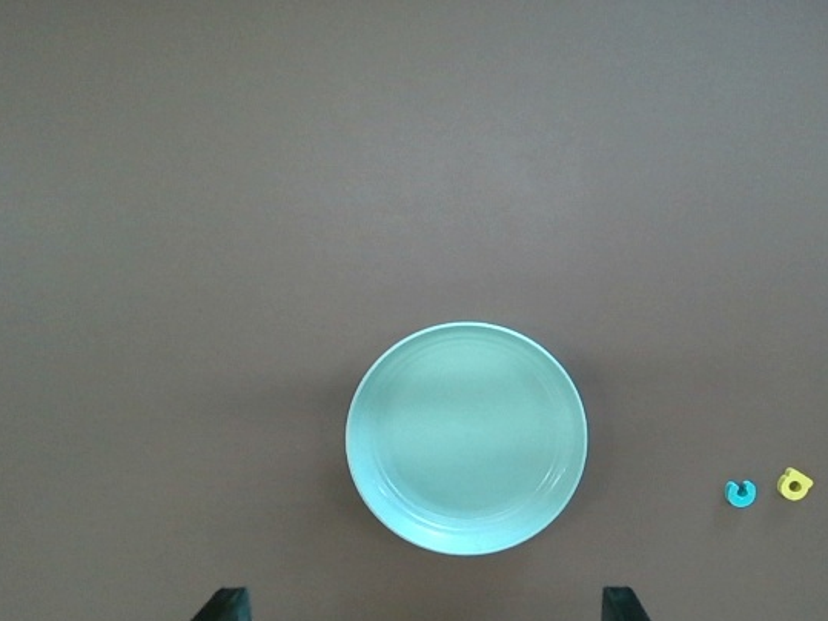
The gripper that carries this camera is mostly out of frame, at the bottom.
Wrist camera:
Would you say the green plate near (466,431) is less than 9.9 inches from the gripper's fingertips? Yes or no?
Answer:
no
